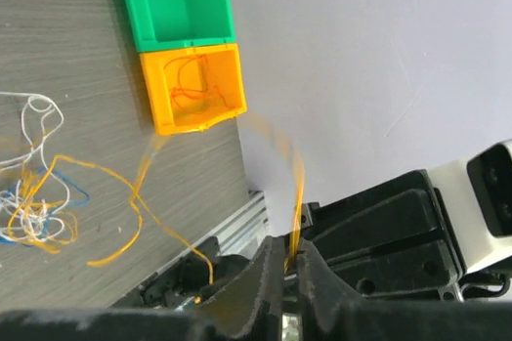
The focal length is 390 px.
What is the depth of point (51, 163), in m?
0.458
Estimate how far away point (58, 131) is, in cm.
46.3
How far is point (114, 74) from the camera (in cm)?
53.5
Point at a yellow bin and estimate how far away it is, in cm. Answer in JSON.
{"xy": [194, 86], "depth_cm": 68.4}
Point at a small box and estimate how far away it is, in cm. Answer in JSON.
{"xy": [177, 0], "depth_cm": 63.7}
